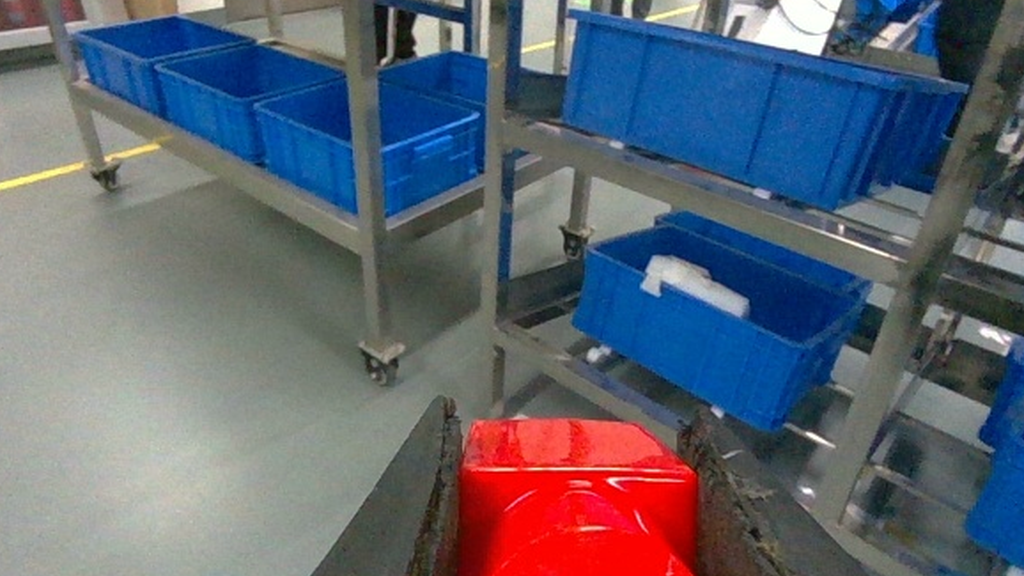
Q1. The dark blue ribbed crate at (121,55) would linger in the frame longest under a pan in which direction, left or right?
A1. Left.

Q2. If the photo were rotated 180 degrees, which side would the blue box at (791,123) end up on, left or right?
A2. Left.

